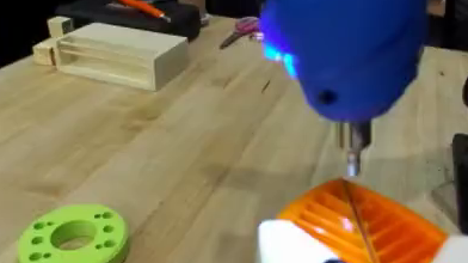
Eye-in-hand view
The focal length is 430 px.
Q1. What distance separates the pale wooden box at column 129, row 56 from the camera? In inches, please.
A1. 26.2 in, roughly.

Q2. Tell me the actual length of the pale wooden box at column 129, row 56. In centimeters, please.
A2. 21.0 cm.

